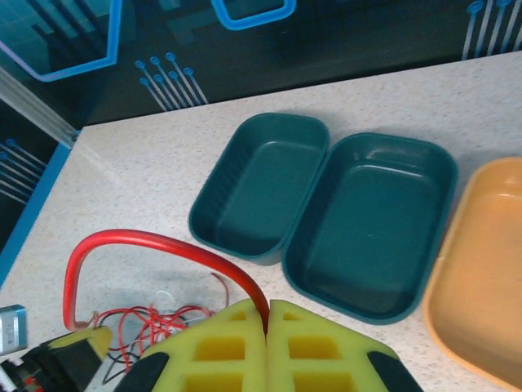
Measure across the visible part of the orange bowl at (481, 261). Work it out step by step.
Actual size ≈ 20.7 cm
Edge pixels: (471, 175), (471, 371)
Size in pixels = 371 − 175 = 196 px
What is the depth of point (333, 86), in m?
0.608
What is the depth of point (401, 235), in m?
0.424
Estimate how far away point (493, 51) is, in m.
0.526
